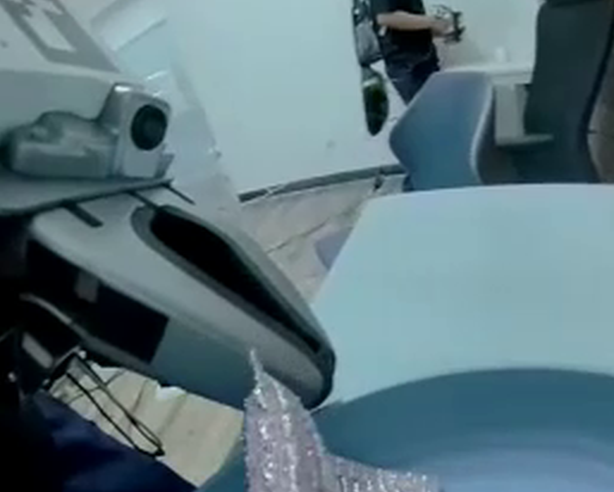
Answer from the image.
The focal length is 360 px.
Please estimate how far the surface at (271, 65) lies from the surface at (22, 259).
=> 3.212m
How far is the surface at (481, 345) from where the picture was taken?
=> 0.164m
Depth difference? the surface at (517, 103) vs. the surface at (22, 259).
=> 1.552m
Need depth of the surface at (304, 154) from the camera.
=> 3.216m
